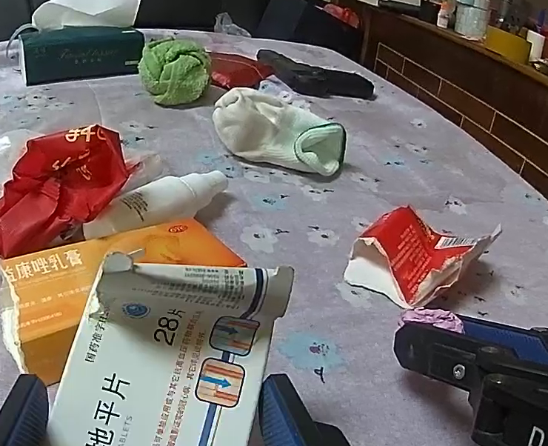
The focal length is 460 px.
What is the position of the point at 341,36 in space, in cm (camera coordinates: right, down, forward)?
(24.3, -59.6, 138.7)

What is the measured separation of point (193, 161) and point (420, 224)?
0.17 metres

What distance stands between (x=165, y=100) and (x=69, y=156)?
244 millimetres

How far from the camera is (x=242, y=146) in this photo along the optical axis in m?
0.34

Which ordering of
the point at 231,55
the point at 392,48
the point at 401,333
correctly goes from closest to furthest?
the point at 401,333, the point at 231,55, the point at 392,48

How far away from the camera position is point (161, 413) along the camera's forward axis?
0.337 ft

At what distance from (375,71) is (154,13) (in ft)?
2.46

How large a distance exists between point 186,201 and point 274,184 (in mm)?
96

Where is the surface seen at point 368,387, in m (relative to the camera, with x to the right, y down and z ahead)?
(0.044, 0.069, 0.187)

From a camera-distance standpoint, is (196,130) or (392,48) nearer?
(196,130)

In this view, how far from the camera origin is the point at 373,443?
163 millimetres

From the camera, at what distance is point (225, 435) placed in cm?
10.4

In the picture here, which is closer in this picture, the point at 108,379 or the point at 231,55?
the point at 108,379

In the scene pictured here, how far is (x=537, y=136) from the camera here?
0.79m

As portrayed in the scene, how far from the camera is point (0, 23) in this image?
1214mm

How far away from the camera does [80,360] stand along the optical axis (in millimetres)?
103

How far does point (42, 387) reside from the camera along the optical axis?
0.317 feet
